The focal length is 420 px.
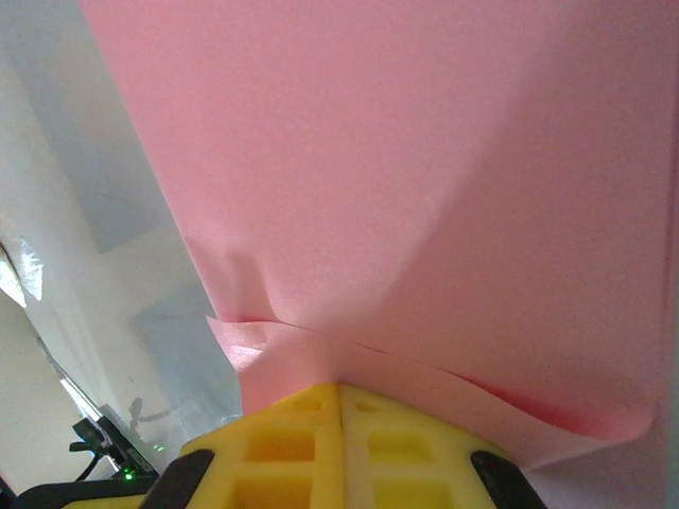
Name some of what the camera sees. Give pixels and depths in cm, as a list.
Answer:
- paper (425, 159): 5.3 cm

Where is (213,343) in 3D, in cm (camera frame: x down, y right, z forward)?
(2.7, -3.8, 12.9)

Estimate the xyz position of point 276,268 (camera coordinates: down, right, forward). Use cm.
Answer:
(0.3, -1.3, 8.6)

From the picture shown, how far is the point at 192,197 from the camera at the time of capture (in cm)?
9.7

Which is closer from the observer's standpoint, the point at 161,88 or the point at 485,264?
the point at 485,264

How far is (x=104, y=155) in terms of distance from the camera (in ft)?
0.396

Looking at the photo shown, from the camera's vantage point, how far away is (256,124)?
0.234 feet

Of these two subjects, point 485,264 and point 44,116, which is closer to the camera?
point 485,264

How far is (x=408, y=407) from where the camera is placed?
3.08 inches

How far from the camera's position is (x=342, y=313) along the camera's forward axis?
78 millimetres

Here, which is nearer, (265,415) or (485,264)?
(485,264)

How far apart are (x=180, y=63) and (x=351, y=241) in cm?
4.7

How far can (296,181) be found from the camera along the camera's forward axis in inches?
2.80

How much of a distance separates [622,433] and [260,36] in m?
0.073

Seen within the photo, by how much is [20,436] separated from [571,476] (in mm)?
772

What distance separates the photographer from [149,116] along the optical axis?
9.4 centimetres

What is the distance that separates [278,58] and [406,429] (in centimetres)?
6.3

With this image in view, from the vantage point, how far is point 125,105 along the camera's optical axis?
98 millimetres
